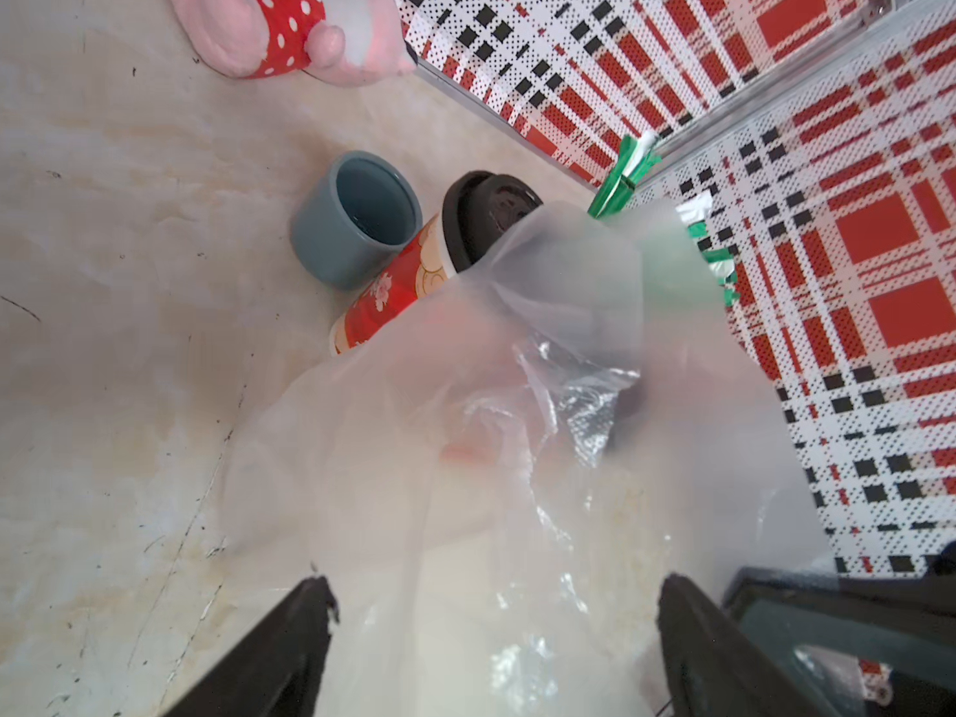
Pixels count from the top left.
<question>What's the planar correction from the current tool axis to the short grey-blue cup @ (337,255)? Reply in plain English.</question>
<answer>Slide 4.4 inches left and 0.2 inches up.</answer>
<question>How far away along the pointing direction is the pink plush from the gripper fingertips? Reply in plain English.</question>
<answer>The pink plush: 11.9 inches.</answer>
<question>How far forward of the tool tip is the short grey-blue cup, along the tool axis? Reply in plain English.</question>
<answer>9.8 inches along the approach axis.</answer>
<question>need to line the fingers up with the pink plush, which way, left or right? Reply in plain English.</question>
<answer>My answer: left.</answer>
<question>Relative to the claw's center line in the wrist camera, how far up or down is the pink plush? Reply in plain English.</question>
<answer>5.6 inches up relative to the gripper axis.</answer>
